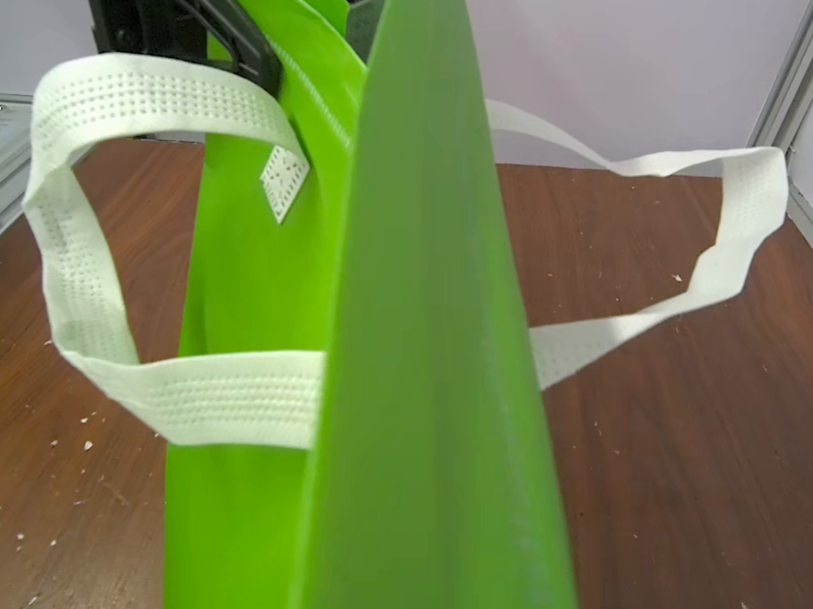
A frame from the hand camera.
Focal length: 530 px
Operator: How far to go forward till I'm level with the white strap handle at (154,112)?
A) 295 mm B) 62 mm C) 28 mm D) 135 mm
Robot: B)
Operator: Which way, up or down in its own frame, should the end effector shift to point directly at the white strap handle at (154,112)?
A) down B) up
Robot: B)
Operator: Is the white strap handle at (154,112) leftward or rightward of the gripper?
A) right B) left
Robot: B)
